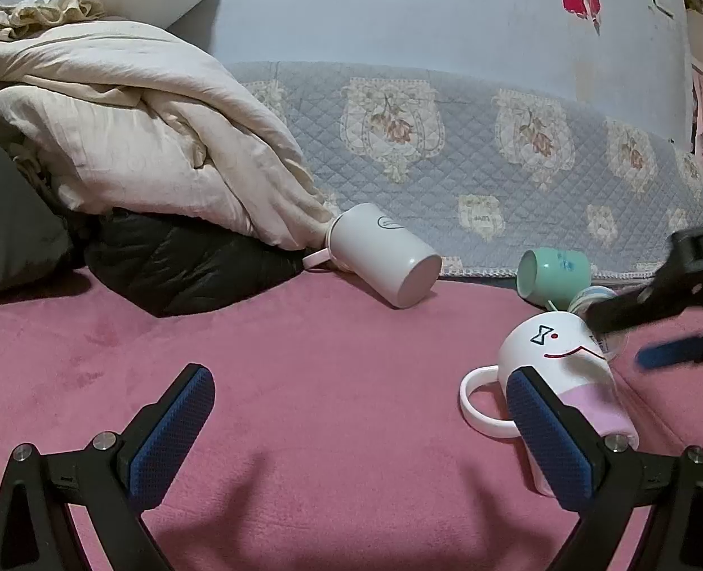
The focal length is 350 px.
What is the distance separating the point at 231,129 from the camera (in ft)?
1.114

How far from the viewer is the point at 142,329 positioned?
28.9 cm

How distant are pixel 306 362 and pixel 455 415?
0.116m

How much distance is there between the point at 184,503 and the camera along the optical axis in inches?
5.00

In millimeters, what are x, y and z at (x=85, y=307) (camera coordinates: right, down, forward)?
(-262, 26, 268)

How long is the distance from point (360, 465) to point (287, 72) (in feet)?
2.110

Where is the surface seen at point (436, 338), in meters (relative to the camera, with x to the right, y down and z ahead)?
(0.080, 0.050, 0.317)

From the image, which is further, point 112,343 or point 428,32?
point 428,32

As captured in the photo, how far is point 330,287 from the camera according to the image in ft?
1.333

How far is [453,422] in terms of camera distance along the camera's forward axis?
0.675ft

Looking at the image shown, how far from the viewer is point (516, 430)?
0.184 metres

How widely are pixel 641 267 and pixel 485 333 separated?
53.8cm

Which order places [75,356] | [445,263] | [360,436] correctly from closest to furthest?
1. [360,436]
2. [75,356]
3. [445,263]

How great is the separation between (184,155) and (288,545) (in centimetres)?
33.2

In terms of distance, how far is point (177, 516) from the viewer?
119 mm

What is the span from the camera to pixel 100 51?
237 mm

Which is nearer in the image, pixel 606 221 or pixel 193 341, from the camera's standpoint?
pixel 193 341

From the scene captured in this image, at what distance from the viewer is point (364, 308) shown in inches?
14.32

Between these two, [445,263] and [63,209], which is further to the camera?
[445,263]

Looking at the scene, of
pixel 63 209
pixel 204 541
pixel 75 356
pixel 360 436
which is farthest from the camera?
pixel 63 209

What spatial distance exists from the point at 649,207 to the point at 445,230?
539mm

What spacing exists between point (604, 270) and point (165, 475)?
73.1 centimetres

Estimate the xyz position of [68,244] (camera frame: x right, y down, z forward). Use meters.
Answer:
(-0.283, -0.036, 0.259)
